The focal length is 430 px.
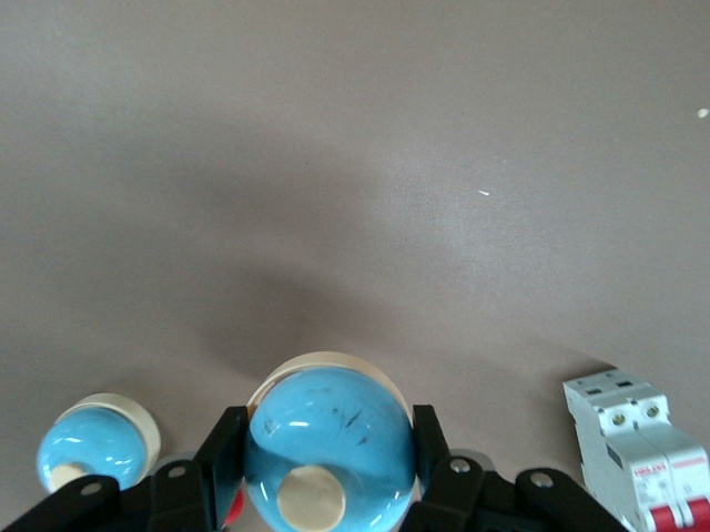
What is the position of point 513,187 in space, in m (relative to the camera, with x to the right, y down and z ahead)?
(0.090, -0.046, 0.247)

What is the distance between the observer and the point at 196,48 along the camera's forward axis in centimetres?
24.1

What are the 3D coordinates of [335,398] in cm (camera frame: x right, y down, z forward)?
(-0.7, 4.0, 13.1)

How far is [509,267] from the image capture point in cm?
25.4

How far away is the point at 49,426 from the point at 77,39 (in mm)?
239

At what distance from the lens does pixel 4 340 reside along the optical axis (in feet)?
0.88

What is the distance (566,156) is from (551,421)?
16.1 centimetres

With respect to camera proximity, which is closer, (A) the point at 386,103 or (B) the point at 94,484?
(B) the point at 94,484

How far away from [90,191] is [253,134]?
0.340 feet

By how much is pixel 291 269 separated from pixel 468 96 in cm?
14.2

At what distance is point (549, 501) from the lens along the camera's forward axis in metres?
0.10

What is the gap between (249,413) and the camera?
0.15 meters

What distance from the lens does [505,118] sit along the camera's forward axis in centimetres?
24.2

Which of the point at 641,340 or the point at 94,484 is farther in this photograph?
the point at 641,340

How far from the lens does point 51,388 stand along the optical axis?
27.1 cm

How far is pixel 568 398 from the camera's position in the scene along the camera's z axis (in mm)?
255
